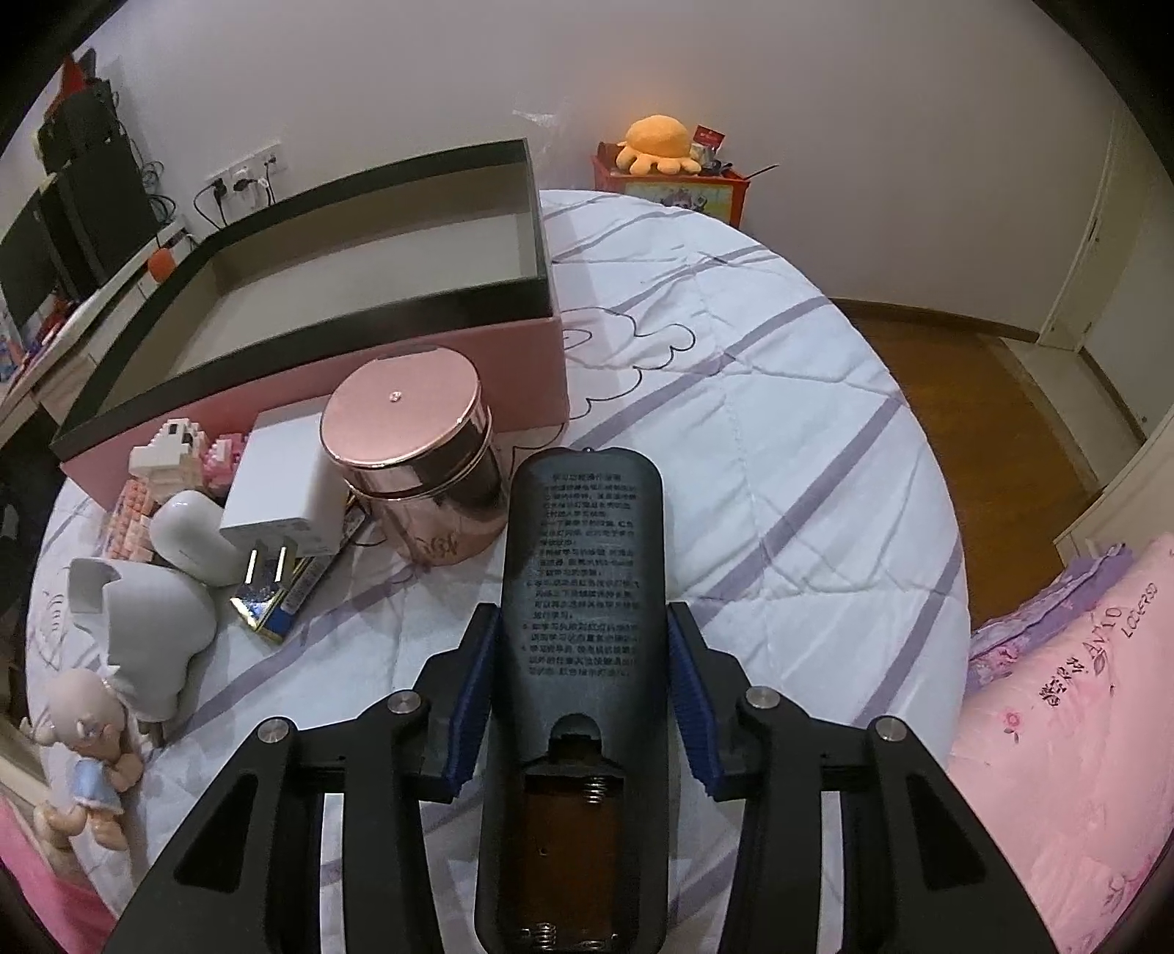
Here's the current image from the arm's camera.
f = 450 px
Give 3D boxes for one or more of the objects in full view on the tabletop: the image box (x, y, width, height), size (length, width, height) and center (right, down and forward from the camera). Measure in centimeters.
- rose gold jar: [320, 348, 187, 218], [4.0, 4.0, 4.5], [-4.4, -0.3, 11.8] cm

